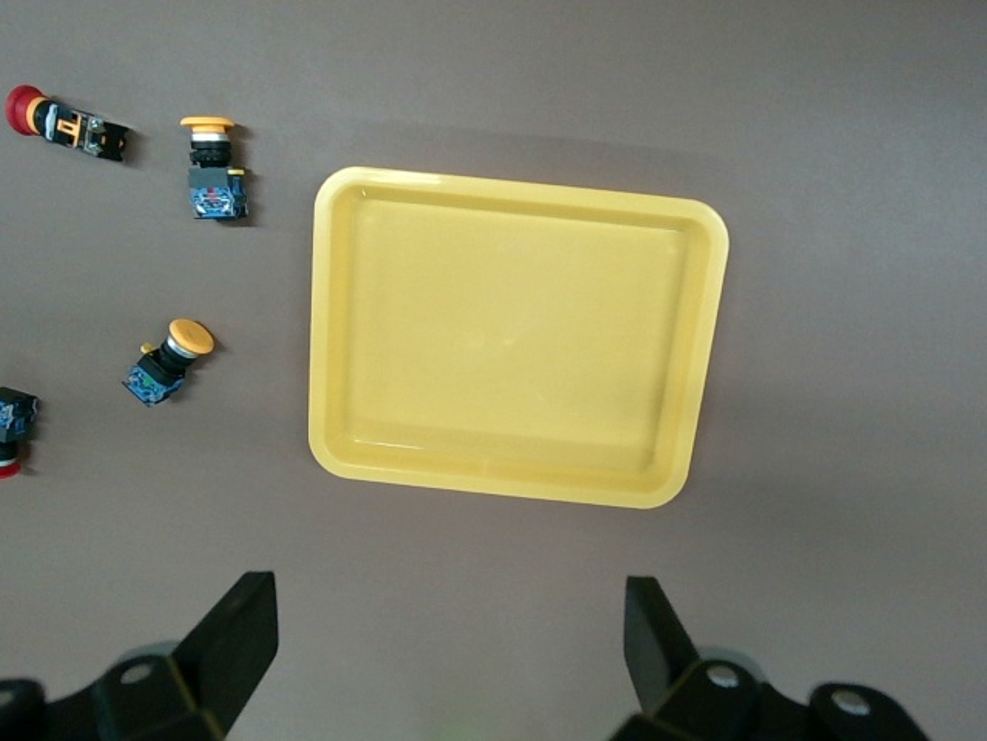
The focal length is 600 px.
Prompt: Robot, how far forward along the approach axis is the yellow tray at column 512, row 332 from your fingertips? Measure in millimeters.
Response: Roughly 364 mm.

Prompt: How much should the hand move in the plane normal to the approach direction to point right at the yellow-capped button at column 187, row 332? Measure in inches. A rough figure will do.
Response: It's 10 in to the left and 2 in up.

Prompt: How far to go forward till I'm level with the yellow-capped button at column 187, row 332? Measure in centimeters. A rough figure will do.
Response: About 36 cm along the axis.

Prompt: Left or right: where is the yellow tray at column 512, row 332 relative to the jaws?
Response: Right, judging by the image.

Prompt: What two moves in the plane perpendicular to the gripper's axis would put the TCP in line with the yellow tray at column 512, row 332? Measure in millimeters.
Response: To line the gripper up with the yellow tray at column 512, row 332 in its own frame, it should move 28 mm to the right and 53 mm up.

